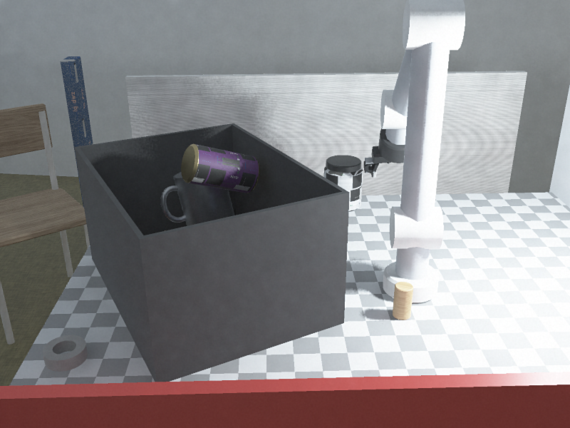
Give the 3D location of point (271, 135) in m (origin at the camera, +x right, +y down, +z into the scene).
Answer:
(-0.038, -0.212, 1.628)

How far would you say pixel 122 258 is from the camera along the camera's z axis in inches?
33.02

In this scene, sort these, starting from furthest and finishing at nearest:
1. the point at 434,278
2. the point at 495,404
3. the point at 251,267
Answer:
1. the point at 434,278
2. the point at 251,267
3. the point at 495,404

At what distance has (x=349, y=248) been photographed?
1160 mm

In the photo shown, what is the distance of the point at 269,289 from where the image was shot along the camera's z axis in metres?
0.838

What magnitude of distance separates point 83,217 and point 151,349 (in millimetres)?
1796

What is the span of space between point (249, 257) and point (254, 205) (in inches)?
13.52

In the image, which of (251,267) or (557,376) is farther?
(251,267)

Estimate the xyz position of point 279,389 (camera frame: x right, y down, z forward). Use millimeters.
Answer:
(-6, 183, 627)

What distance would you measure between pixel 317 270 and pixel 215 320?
0.537 feet

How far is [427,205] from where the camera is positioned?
3.061 feet

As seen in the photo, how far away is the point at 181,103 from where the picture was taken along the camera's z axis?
1.583 metres

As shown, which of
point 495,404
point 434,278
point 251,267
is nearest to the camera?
point 495,404

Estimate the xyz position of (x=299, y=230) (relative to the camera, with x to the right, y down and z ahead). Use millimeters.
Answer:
(20, 23, 826)

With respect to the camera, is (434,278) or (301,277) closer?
(301,277)

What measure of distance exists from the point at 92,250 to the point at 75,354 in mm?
299

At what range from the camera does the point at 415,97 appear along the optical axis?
87.9 centimetres

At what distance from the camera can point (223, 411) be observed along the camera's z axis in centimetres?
63.2

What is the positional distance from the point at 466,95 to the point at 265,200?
78.4 cm

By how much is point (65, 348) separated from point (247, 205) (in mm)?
439

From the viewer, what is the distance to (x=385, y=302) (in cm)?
98.7

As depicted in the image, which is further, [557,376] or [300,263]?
[300,263]

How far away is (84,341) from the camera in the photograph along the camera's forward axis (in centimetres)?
86.5
